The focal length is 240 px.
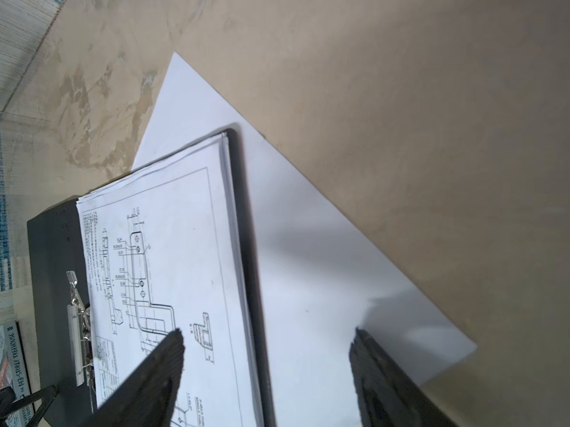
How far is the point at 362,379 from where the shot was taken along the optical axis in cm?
8.8

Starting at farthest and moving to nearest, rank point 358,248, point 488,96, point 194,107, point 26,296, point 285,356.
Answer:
1. point 26,296
2. point 194,107
3. point 285,356
4. point 358,248
5. point 488,96

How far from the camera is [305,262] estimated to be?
0.114 metres

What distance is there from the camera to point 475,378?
85 millimetres

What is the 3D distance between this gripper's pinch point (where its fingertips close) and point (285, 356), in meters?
0.034

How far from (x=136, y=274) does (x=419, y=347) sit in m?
0.192

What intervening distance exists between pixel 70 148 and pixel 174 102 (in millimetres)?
203

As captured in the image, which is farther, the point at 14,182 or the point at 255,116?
the point at 14,182

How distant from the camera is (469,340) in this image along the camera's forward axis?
8.6cm

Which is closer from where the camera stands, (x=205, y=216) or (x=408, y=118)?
(x=408, y=118)

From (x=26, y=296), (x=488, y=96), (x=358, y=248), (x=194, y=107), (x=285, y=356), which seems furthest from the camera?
(x=26, y=296)

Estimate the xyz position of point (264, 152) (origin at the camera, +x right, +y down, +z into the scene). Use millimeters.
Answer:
(-11, -29, 123)

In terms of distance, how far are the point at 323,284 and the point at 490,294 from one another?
56 mm

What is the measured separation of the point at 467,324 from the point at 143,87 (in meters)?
0.230

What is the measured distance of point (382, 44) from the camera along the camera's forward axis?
9.3 cm

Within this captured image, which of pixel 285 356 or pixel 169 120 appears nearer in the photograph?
pixel 285 356

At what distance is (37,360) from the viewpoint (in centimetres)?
39.7

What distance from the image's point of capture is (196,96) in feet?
0.481

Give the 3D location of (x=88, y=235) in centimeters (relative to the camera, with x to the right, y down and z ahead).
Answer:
(-19.6, 2.0, 22.5)

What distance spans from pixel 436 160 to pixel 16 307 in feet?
2.464

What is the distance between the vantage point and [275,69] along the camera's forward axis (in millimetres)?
117

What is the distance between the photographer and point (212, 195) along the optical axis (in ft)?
0.444

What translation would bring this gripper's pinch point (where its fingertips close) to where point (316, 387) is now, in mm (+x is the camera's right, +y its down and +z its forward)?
(22, 27, 20)

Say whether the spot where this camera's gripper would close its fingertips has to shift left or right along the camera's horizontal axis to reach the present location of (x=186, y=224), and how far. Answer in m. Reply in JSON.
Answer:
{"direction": "left", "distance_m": 0.055}

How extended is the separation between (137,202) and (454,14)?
0.201 m

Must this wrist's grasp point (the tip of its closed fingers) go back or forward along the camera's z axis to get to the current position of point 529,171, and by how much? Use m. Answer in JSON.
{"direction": "back", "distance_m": 0.018}

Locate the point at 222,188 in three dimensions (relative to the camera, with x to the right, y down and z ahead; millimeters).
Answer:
(-35, -13, 131)
